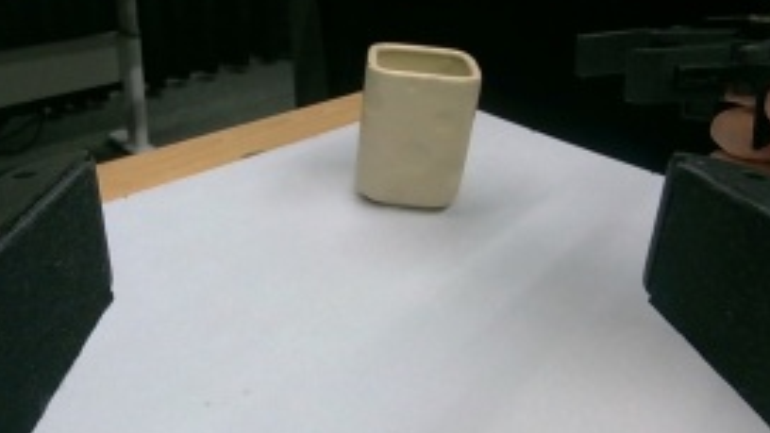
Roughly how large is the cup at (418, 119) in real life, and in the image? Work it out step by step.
Physical span ≈ 13.2 cm
Edge pixels: (409, 208), (426, 45)
Span in pixels = sqrt((426 - 409)^2 + (208 - 45)^2) = 164 px
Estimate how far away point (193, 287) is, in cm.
37.7
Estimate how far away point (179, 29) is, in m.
2.431
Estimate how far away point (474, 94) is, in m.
0.432
